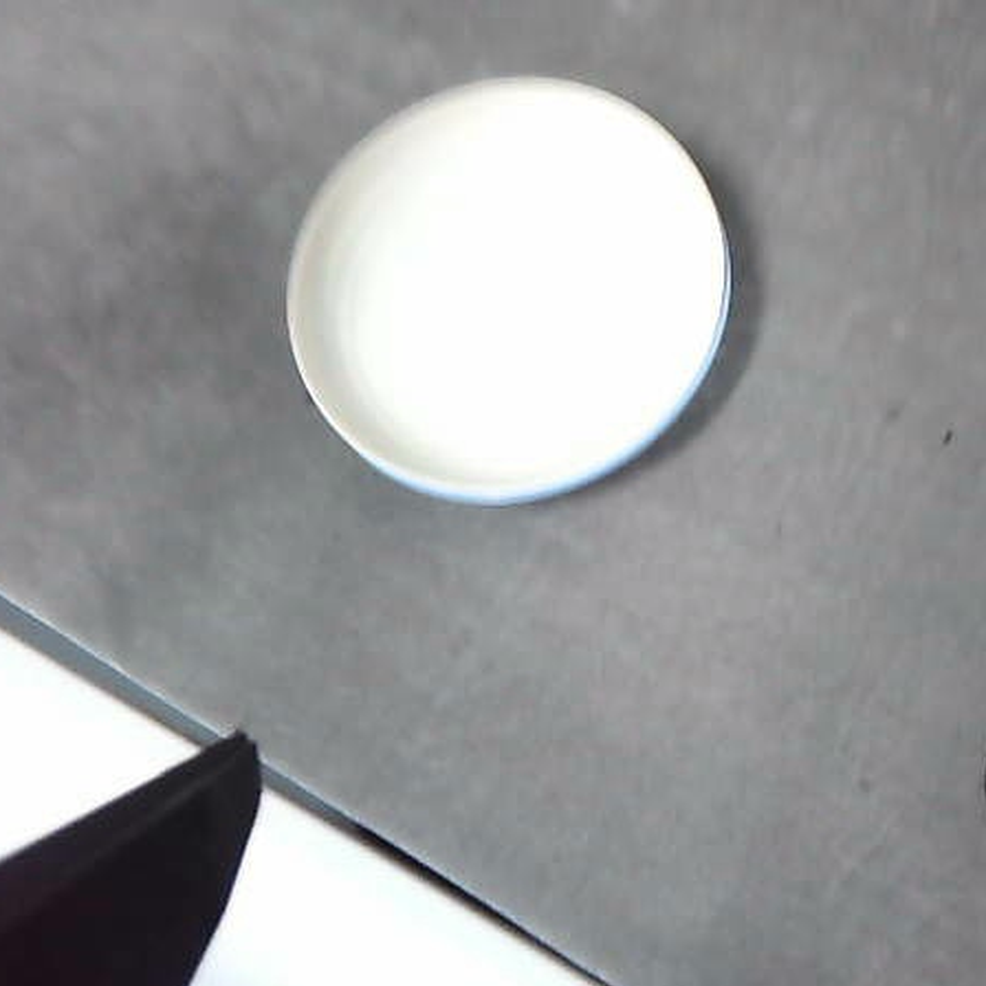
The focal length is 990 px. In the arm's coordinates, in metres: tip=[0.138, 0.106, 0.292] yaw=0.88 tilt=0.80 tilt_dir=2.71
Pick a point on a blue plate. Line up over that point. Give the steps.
Blue plate: pixel (711, 331)
Going straight down, the gripper lands at: (805, 886)
Gap right in the image ~ -0.023 m
Gap up in the image ~ 0.225 m
Image right, in the arm's axes = (cos(yaw), sin(yaw)) = (cos(0.88), sin(0.88)) = (0.637, 0.771)
Image up, in the arm's axes = (-sin(yaw), cos(yaw)) = (-0.771, 0.637)
Move = gap right * image right + gap up * image up = -0.023 * (0.637, 0.771) + 0.225 * (-0.771, 0.637) = (-0.188, 0.126) m
Target = tip + move = (0.138, 0.106) + (-0.188, 0.126) = (-0.050, 0.232) m
Distance to move = sqrt((-0.188)**2 + 0.126**2) = 0.226 m
Already lined up (within 0.02 m)? 0.226 >= 0.02, so no
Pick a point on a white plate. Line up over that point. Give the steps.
White plate: pixel (507, 289)
Going straight down, the gripper lands at: (805, 886)
Gap right in the image ~ -0.122 m
Gap up in the image ~ 0.269 m
Image right, in the arm's axes = (cos(yaw), sin(yaw)) = (cos(0.88), sin(0.88)) = (0.637, 0.771)
Image up, in the arm's axes = (-sin(yaw), cos(yaw)) = (-0.771, 0.637)
Move = gap right * image right + gap up * image up = -0.122 * (0.637, 0.771) + 0.269 * (-0.771, 0.637) = (-0.285, 0.077) m
Target = tip + move = (0.138, 0.106) + (-0.285, 0.077) = (-0.147, 0.183) m
Distance to move = sqrt((-0.285)**2 + 0.077**2) = 0.295 m
Already lined up (within 0.02 m)? 0.295 >= 0.02, so no
